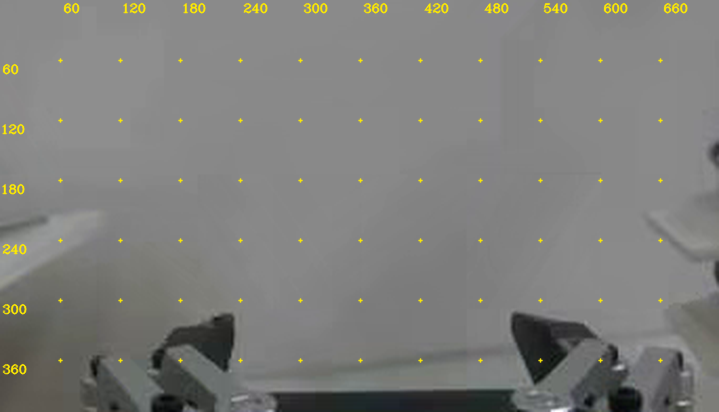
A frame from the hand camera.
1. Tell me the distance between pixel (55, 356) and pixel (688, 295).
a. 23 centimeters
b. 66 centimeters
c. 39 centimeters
b
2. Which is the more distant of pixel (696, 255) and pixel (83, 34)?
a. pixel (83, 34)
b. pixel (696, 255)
a
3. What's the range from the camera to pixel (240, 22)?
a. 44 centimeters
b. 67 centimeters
b
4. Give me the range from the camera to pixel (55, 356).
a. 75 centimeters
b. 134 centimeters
a
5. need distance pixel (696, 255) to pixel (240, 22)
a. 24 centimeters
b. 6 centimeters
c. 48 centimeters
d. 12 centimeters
c
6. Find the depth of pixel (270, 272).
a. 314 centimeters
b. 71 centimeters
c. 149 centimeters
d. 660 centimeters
b
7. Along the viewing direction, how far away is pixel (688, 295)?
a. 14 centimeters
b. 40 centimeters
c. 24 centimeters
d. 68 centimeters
d
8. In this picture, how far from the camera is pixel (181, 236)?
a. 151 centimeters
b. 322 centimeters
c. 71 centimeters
c
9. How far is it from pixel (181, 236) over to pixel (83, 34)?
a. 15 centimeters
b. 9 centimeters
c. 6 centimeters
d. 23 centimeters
d
